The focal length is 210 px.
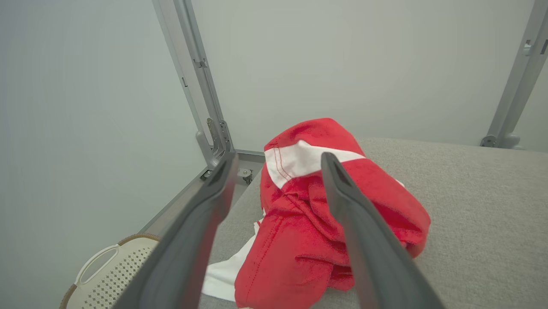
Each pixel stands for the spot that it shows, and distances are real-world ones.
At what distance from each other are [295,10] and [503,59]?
1.797 ft

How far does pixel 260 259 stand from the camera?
0.540 feet

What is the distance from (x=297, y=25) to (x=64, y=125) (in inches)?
25.95

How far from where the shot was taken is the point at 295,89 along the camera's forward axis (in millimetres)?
727

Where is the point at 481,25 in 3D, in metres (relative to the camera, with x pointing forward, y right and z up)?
(0.472, 0.491, 0.285)

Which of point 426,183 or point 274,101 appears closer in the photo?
point 426,183

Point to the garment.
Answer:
(325, 214)

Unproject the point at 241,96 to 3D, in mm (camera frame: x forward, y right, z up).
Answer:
(826, -134, 194)

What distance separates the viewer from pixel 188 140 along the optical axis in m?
0.84

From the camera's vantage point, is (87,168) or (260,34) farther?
(260,34)

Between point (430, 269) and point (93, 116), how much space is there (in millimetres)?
727

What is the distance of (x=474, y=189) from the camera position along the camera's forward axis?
28.0 cm

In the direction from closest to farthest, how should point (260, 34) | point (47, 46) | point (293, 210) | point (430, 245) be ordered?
point (293, 210) → point (430, 245) → point (47, 46) → point (260, 34)

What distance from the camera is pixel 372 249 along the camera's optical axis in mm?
62

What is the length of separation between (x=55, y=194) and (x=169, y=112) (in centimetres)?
38.7

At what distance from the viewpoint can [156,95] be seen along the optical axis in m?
0.67

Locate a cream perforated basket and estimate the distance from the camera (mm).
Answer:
[111, 275], 488 mm

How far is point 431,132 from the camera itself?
0.64m

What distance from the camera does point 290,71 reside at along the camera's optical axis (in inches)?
27.50
